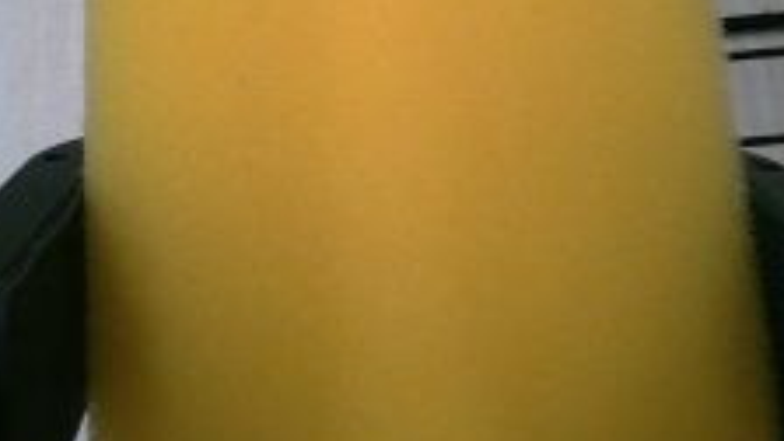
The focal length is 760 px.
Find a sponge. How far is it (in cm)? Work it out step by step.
Location: (404, 124)
Opposite edges: (85, 142), (729, 130)
Size in the image = √((729 − 85)² + (142 − 130)²) = 644 px
Real size ≈ 6.5 cm
Distance = focal length × real size / size in the image = 760 × 6.5 / 644 = 7.7 cm
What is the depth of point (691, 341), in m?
0.073
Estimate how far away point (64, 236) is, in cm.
7.4
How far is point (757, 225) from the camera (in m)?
0.077
